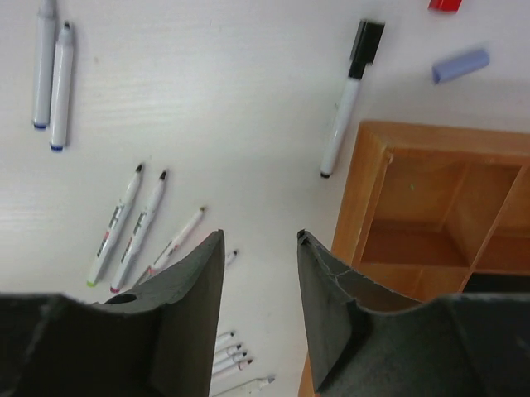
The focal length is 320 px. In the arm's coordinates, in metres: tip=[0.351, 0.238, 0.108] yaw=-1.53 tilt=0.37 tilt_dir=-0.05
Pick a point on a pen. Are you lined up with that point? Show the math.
Pen: at (146, 217)
Spot straight below the gripper: (256, 155)
Gap right in the image: about -0.087 m
Gap up in the image: about -0.049 m
Image right, in the arm's axes = (cos(yaw), sin(yaw)) = (cos(-1.53), sin(-1.53)) = (0.041, -0.999)
Image up, in the arm's axes = (-sin(yaw), cos(yaw)) = (0.999, 0.041)
Move = gap right * image right + gap up * image up = -0.087 * (0.041, -0.999) + (-0.049) * (0.999, 0.041) = (-0.053, 0.085) m
Target = tip + move = (0.351, 0.238) + (-0.053, 0.085) = (0.298, 0.323) m
Distance to move = sqrt((-0.053)^2 + 0.085^2) = 0.100 m
Lined up (within 0.02 m)? 0.100 >= 0.02, so no
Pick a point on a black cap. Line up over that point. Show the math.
Black cap: at (370, 31)
Spot straight below the gripper: (256, 155)
Gap right in the image: about 0.065 m
Gap up in the image: about 0.081 m
Image right, in the arm's axes = (cos(yaw), sin(yaw)) = (cos(-1.53), sin(-1.53)) = (0.041, -0.999)
Image up, in the arm's axes = (-sin(yaw), cos(yaw)) = (0.999, 0.041)
Move = gap right * image right + gap up * image up = 0.065 * (0.041, -0.999) + 0.081 * (0.999, 0.041) = (0.084, -0.062) m
Target = tip + move = (0.351, 0.238) + (0.084, -0.062) = (0.435, 0.176) m
Distance to move = sqrt(0.084^2 + (-0.062)^2) = 0.104 m
Lined up already (within 0.02 m)? 0.104 >= 0.02, so no
